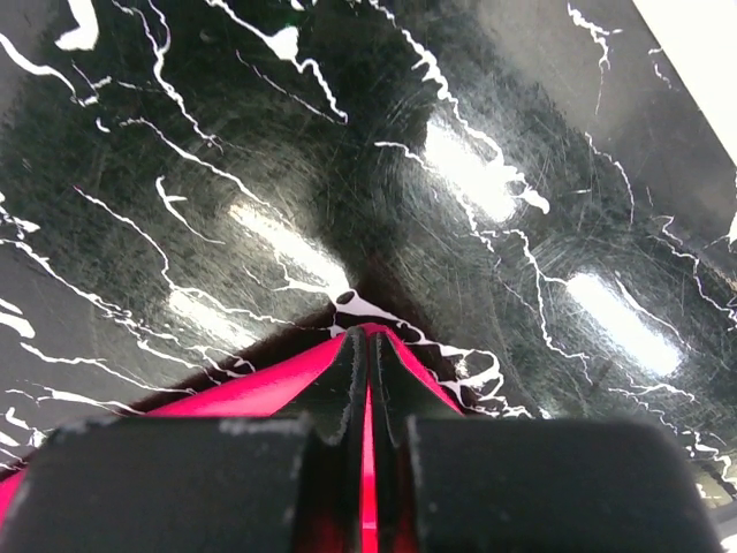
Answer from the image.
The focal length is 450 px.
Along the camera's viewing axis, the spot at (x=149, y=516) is 3 cm out.
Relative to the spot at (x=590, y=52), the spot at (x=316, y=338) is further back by 5 cm.
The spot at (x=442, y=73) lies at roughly 12 cm from the camera.
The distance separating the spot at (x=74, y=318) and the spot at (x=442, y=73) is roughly 15 cm.
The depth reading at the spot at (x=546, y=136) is 13 cm.
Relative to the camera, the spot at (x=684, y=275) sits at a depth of 16 cm.
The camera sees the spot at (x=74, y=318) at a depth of 16 cm.
